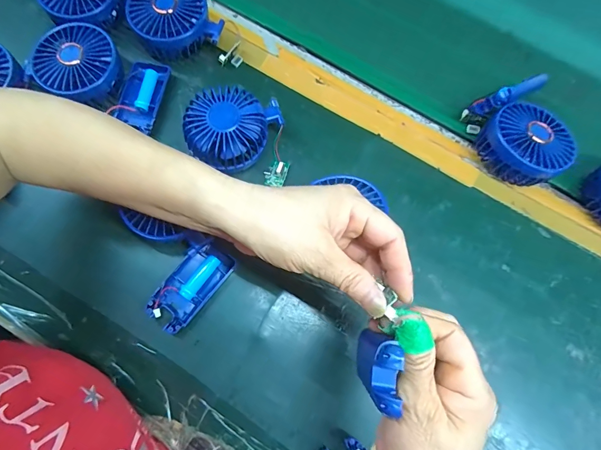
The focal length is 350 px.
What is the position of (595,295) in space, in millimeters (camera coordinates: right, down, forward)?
(293, 71, 393)

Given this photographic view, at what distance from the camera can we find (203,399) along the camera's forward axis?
32.3cm

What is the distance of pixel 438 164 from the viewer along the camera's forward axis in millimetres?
409

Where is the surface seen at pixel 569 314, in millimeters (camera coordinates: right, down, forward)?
(263, 89, 384)

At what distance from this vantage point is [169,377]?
1.070 ft

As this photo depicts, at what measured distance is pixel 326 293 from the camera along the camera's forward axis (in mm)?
360

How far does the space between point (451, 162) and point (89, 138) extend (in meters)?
0.358

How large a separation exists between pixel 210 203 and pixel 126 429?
0.187 meters

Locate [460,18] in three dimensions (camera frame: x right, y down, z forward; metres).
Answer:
(0.196, -0.257, 0.465)

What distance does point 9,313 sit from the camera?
0.316 m

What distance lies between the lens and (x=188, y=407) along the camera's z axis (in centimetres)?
32.1

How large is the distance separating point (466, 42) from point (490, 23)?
31 mm

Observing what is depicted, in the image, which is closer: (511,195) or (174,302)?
(174,302)

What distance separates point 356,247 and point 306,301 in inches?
4.31

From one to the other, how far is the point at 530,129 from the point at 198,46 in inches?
14.17

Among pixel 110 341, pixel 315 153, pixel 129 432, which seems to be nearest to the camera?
pixel 129 432

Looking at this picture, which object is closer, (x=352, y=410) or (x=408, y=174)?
(x=352, y=410)

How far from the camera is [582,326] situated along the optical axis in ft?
1.258

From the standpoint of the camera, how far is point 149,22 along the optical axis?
360 mm

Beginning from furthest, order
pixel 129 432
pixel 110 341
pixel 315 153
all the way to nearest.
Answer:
pixel 315 153 → pixel 110 341 → pixel 129 432

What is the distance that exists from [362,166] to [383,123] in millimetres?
57

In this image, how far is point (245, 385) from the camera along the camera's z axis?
0.333 meters
